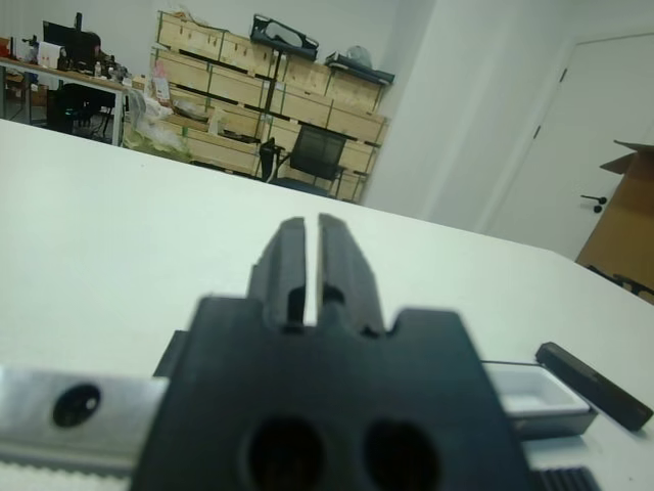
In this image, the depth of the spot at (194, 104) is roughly 261cm.
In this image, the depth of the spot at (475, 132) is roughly 261cm.
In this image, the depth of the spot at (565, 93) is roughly 231cm.
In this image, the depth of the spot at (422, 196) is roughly 280cm.
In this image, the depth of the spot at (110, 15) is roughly 283cm.
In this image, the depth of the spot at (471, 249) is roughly 63cm.
